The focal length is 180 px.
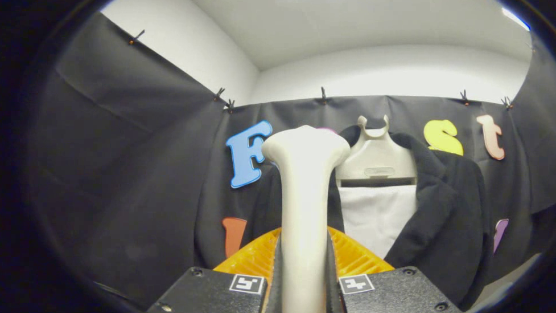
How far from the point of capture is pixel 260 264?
0.290 feet

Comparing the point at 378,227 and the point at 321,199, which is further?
the point at 378,227

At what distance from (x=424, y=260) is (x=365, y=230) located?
10.1 cm

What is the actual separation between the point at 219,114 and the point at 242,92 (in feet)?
2.935

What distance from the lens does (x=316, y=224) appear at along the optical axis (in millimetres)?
114

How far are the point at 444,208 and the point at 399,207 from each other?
6.4 cm

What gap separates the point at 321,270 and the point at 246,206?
2.161ft

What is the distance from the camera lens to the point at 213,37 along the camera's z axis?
1292 millimetres

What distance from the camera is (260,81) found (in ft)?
6.064

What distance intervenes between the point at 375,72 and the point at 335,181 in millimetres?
1329

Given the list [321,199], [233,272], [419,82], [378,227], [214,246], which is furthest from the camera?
[419,82]

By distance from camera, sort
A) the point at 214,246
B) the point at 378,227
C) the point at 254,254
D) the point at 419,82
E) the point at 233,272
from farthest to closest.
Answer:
the point at 419,82 > the point at 214,246 > the point at 378,227 > the point at 254,254 > the point at 233,272

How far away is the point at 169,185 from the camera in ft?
2.094

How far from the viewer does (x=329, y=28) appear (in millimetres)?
1260

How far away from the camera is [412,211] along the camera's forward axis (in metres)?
0.178

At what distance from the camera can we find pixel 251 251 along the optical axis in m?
0.101

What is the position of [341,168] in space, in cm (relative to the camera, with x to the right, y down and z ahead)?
(9.7, 2.2, 27.2)

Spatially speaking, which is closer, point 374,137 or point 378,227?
point 378,227

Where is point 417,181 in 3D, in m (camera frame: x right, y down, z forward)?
(0.191, 0.040, 0.198)

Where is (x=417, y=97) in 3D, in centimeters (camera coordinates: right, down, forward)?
(69.9, -35.2, 68.7)

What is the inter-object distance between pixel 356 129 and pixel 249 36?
1865 mm

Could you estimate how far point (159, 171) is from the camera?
1.990ft
